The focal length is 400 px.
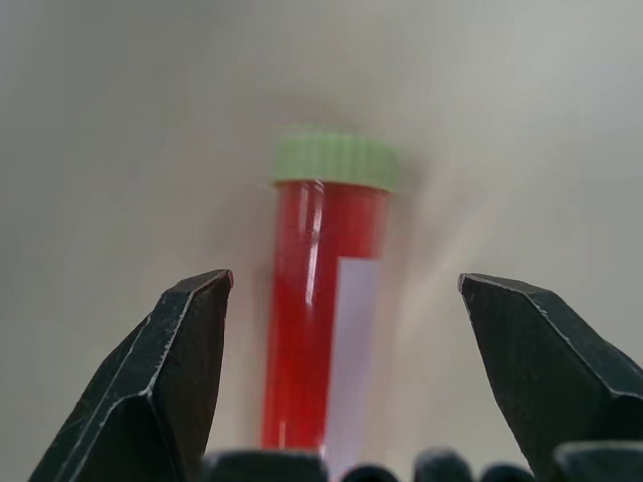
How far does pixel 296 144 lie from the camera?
0.354ft

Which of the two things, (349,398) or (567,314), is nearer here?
(567,314)

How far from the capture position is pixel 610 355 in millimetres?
62

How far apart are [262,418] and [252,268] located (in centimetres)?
4.7

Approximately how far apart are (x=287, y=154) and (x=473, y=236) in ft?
0.22

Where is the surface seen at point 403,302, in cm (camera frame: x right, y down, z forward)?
(2.8, 2.0, 12.9)

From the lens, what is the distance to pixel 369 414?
126mm

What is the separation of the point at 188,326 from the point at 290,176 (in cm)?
5.3

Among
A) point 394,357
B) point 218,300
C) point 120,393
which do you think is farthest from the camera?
point 394,357

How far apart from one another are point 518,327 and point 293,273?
58 mm

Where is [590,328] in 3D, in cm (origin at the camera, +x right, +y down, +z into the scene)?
(4.6, 1.5, 6.7)

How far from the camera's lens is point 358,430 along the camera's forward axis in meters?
0.12

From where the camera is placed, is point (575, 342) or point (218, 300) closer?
point (575, 342)

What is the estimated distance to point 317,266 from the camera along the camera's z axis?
0.11 metres

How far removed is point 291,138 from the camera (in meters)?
0.11

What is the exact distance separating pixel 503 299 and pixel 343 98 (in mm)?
80

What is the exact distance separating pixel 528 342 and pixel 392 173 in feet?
0.20

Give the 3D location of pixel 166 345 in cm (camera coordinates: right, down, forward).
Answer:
(-2.4, 1.7, 6.3)

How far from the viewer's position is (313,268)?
109 mm

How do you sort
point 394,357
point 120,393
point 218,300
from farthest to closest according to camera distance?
point 394,357 → point 218,300 → point 120,393

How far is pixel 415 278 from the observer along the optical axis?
0.424 feet

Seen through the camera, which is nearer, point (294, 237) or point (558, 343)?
point (558, 343)

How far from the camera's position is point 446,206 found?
0.13 metres
